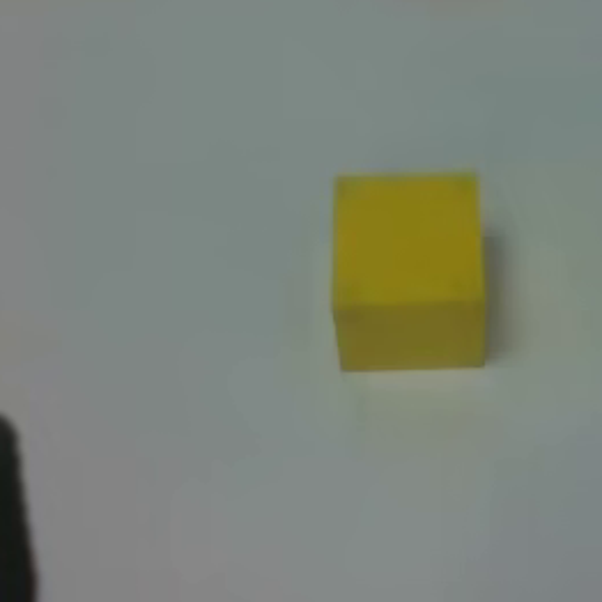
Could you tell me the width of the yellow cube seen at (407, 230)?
4.0 centimetres.
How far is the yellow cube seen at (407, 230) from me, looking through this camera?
38.0 centimetres.
